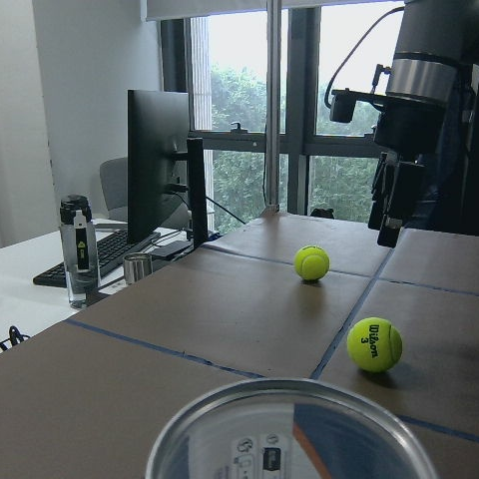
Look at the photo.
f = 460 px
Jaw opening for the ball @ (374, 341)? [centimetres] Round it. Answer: ~7 centimeters
